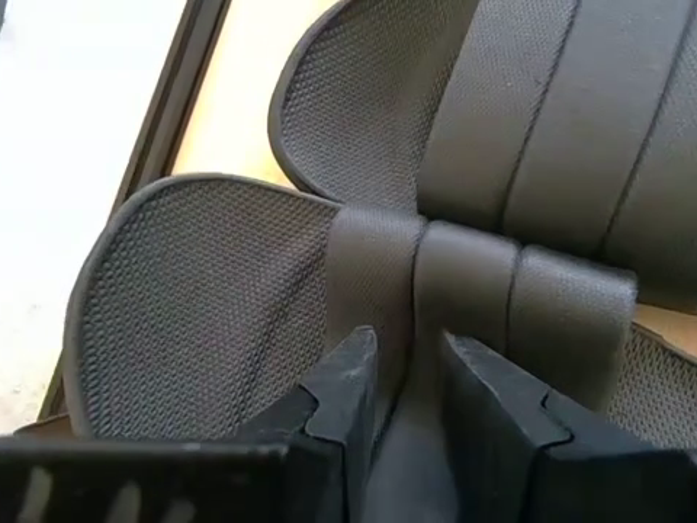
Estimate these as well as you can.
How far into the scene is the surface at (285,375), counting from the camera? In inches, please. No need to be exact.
around 5 inches
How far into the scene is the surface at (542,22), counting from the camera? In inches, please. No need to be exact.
around 4 inches
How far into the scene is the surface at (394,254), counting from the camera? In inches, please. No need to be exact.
around 4 inches
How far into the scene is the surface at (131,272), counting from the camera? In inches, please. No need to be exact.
around 5 inches
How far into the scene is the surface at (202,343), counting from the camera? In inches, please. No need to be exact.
around 5 inches
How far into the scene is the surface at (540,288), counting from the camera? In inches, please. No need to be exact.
around 4 inches
